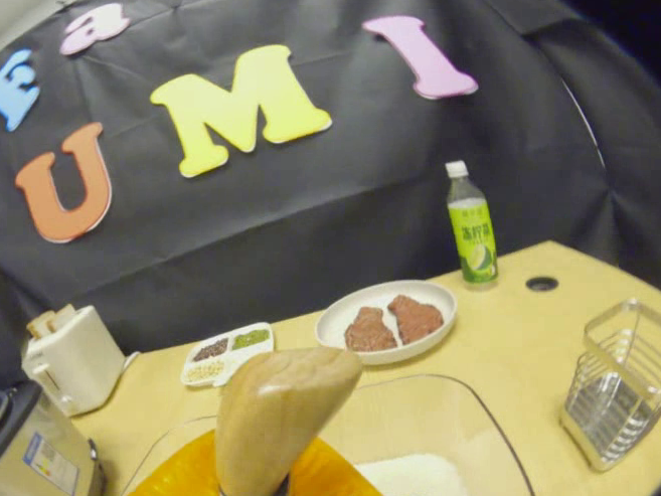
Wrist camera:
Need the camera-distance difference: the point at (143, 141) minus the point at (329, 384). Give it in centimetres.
53.8

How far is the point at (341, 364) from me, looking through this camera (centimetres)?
7.4

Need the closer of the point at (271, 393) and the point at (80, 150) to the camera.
point at (271, 393)

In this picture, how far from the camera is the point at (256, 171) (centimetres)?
64.7

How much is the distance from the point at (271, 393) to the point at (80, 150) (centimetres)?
83.1

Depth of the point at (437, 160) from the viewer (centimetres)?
65.8

